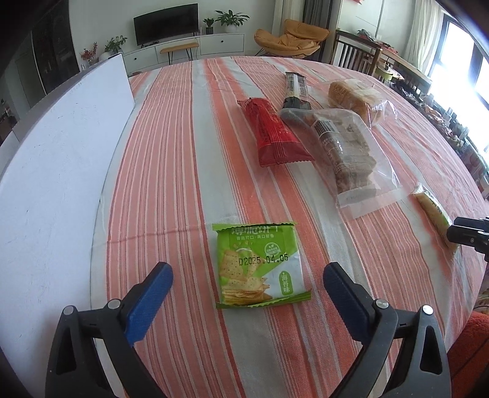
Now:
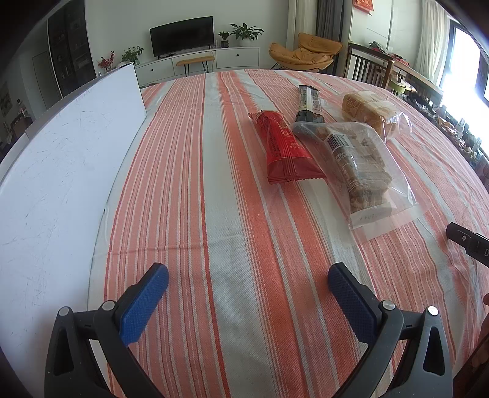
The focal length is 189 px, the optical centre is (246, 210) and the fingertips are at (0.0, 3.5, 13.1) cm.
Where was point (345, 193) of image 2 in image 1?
[332, 175]
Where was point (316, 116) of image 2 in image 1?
[302, 103]
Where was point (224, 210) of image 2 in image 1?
[218, 193]
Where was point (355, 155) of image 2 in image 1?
[341, 140]
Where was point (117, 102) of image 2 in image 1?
[108, 92]
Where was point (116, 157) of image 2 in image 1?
[108, 147]
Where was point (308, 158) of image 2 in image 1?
[296, 142]
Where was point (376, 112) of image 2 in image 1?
[361, 99]
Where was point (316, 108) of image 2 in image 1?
[303, 95]
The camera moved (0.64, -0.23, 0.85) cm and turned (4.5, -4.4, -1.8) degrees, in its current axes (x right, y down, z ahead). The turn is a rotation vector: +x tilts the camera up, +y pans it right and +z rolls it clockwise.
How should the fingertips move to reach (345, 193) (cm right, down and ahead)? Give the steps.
Match in image 1: (332, 175)
Lens distortion: too large to triangulate
Depth by eye: about 14.1 cm
Right of the camera: about 8.2 cm
Down from the camera: about -1.4 cm
Offset = (right, down, depth) - fingertips = (8.2, -1.4, 14.1) - (0.0, 3.5, 13.1) = (8.2, -4.9, 1.0) cm
Between the fingers? no
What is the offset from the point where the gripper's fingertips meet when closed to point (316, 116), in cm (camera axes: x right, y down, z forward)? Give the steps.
Match in image 1: (302, 103)
Lens distortion: too large to triangulate
Depth by eye: about 21.0 cm
Right of the camera: about 8.9 cm
Down from the camera: about -12.1 cm
Offset = (right, down, depth) - fingertips = (8.9, -12.1, 21.0) - (0.0, 3.5, 13.1) = (8.9, -15.6, 7.9) cm
Between the fingers? no
